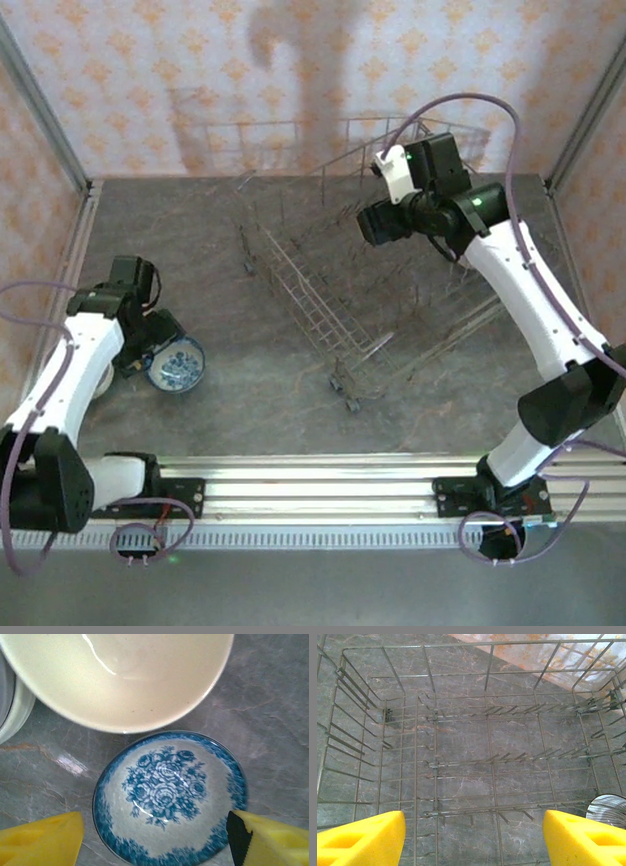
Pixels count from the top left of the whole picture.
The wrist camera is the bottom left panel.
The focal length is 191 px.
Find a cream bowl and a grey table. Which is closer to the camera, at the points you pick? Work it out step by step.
Cream bowl: pixel (121, 673), depth ≈ 14.8 cm
Grey table: pixel (270, 706), depth ≈ 18.6 cm
Depths: 14.8 < 18.6
Closer: cream bowl
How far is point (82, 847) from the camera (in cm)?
20.7
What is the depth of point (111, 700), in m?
0.127
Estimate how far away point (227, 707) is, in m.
0.183
